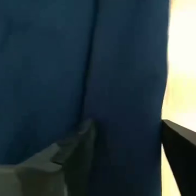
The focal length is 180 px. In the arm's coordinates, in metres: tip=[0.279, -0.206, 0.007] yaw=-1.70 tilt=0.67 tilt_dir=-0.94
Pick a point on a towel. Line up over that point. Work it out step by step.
Towel: pixel (128, 109)
Going straight down, the gripper lands at: (126, 131)
Error right in the picture ≈ -0.001 m
Error up in the picture ≈ 0.014 m
Picture right, in the arm's axes = (cos(yaw), sin(yaw)) = (cos(-1.70), sin(-1.70)) = (-0.129, -0.992)
Picture up, in the arm's axes = (-sin(yaw), cos(yaw)) = (0.992, -0.129)
Move = error right * picture right + error up * picture up = -0.001 * (-0.129, -0.992) + 0.014 * (0.992, -0.129) = (0.014, -0.001) m
New position = tip + move = (0.279, -0.206) + (0.014, -0.001) = (0.293, -0.207) m
Length of the move = sqrt(0.014^2 + (-0.001)^2) = 0.014 m
Lined up already (within 0.02 m)? 0.014 < 0.02, so yes
